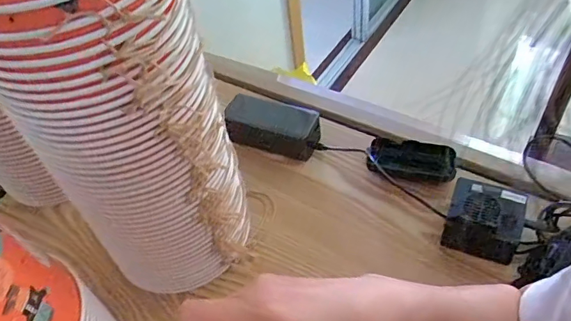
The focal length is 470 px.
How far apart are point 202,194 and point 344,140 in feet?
0.882

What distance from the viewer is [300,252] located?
0.546 m

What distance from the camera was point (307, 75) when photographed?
1088 mm

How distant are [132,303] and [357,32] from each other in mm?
1998

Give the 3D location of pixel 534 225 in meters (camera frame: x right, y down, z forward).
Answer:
(0.274, 0.071, 0.513)

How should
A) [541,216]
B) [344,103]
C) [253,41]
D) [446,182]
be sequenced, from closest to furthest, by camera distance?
[541,216] < [446,182] < [344,103] < [253,41]

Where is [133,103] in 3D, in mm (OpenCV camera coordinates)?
(-108, -40, 334)

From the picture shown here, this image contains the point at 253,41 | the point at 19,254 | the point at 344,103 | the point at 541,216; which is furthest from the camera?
the point at 253,41

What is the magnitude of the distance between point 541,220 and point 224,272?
14.16 inches

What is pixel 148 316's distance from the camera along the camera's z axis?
50.9 centimetres

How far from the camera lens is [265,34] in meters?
1.555

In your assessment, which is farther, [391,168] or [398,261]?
[391,168]

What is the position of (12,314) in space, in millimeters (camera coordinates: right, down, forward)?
(-188, 106, 326)

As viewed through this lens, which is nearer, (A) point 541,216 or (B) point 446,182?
(A) point 541,216

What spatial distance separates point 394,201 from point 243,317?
0.365 m

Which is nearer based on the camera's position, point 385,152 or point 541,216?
point 541,216

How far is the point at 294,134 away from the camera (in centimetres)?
62.3

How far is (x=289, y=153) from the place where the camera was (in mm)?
638

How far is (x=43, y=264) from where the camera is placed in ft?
1.235

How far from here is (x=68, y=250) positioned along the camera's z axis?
583 millimetres

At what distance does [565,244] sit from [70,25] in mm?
513

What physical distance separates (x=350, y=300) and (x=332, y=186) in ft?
1.094

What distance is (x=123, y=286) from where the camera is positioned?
0.531 meters
